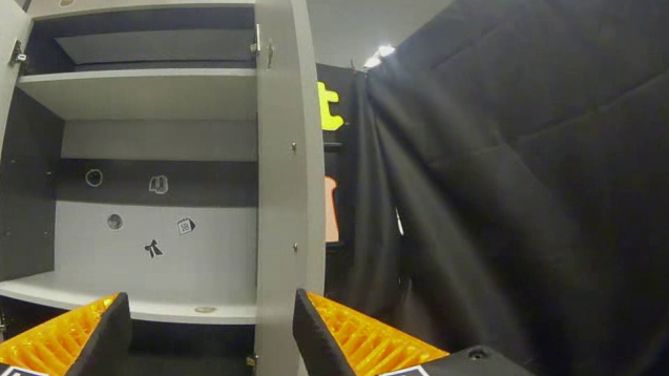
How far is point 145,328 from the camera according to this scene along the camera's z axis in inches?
25.30

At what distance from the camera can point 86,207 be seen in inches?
24.38

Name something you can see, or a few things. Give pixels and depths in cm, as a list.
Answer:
- grey shoe cabinet [154,94]: 55.2 cm

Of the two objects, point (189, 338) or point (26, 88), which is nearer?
point (26, 88)

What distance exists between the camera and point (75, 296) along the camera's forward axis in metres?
0.422

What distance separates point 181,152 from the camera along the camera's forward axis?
713 millimetres

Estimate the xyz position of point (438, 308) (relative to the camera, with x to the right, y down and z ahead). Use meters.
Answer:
(0.395, 0.464, 1.080)

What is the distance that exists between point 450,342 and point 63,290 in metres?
1.113

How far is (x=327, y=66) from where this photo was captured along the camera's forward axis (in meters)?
1.549

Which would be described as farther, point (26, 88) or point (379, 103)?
point (379, 103)

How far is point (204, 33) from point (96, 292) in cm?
64.6

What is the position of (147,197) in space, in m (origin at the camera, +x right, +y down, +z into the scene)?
(-0.416, 0.033, 0.676)

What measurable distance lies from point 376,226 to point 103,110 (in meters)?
1.063

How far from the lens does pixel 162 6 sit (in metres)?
0.481

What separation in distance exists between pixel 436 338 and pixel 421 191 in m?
0.598

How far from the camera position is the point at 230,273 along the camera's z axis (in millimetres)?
721

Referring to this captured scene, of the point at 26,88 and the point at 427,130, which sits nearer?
the point at 26,88

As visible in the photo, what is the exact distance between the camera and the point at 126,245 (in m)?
0.646
